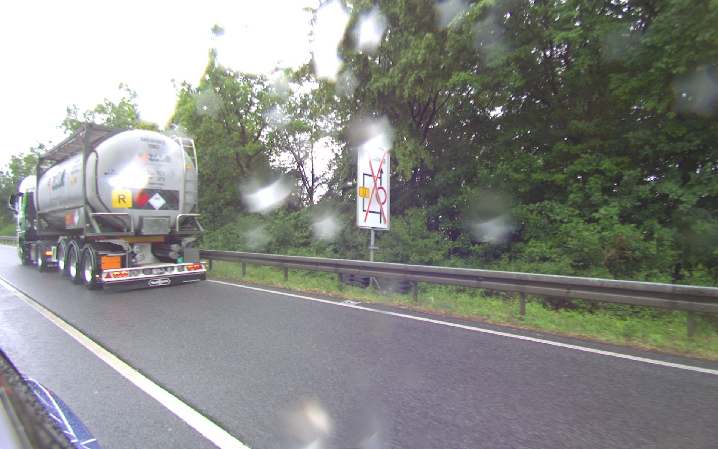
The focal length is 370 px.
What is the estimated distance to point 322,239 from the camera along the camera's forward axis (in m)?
12.3

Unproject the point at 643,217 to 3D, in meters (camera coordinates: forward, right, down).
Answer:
(8.30, 6.44, -0.11)

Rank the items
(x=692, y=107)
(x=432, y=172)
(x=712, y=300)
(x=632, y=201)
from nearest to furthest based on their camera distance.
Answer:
(x=712, y=300) < (x=632, y=201) < (x=692, y=107) < (x=432, y=172)

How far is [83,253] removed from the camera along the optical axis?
29.9 ft

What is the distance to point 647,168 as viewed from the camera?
7.84m

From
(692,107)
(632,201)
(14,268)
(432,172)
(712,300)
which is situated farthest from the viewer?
(14,268)

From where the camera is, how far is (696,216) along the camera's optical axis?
6565mm

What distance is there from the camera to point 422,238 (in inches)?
377

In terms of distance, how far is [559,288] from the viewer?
541cm

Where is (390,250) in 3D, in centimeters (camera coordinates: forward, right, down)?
(962, 94, 68)

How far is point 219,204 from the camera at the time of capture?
9120mm

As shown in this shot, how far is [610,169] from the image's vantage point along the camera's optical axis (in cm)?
772

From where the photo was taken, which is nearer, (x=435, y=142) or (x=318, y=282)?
(x=318, y=282)

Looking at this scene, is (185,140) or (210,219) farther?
(210,219)

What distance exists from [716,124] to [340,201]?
12.1 meters

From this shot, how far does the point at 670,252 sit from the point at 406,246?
198 inches

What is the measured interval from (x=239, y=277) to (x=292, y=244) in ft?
10.3

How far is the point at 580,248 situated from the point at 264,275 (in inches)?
305

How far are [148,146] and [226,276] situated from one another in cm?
337

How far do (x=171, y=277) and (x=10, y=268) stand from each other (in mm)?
11119

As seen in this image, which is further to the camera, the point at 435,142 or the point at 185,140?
the point at 435,142

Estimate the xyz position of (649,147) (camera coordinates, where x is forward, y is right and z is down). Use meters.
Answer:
(7.23, 5.74, -1.43)

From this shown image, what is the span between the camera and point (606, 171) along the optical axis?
824 cm
